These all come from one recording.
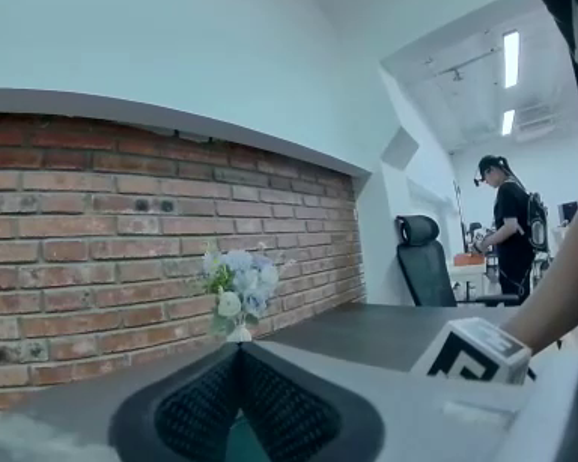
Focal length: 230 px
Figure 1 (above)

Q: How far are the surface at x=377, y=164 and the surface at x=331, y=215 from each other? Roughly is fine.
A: The vector from the surface at x=377, y=164 to the surface at x=331, y=215 has a length of 43 cm.
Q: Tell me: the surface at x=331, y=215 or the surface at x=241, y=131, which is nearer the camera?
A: Checking the surface at x=331, y=215 against the surface at x=241, y=131, the one with less depth is the surface at x=241, y=131.
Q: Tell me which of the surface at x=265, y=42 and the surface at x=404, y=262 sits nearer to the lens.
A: Between the surface at x=265, y=42 and the surface at x=404, y=262, the one more in the foreground is the surface at x=265, y=42.
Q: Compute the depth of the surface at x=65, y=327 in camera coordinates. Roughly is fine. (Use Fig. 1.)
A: The z-distance from the camera to the surface at x=65, y=327 is 33 cm.
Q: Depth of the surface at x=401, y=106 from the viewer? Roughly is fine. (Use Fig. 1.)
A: The camera is separated from the surface at x=401, y=106 by 130 cm.
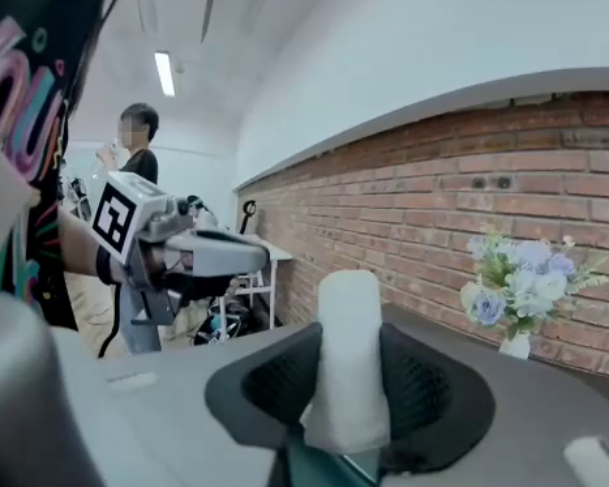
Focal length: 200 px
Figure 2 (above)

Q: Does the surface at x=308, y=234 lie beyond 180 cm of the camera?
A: no
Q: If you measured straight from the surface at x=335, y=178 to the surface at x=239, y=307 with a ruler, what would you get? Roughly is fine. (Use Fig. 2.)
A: As the crow flies, the surface at x=335, y=178 to the surface at x=239, y=307 is 159 cm.
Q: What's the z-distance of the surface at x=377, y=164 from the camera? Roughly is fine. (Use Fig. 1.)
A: The surface at x=377, y=164 sits 126 cm from the camera.
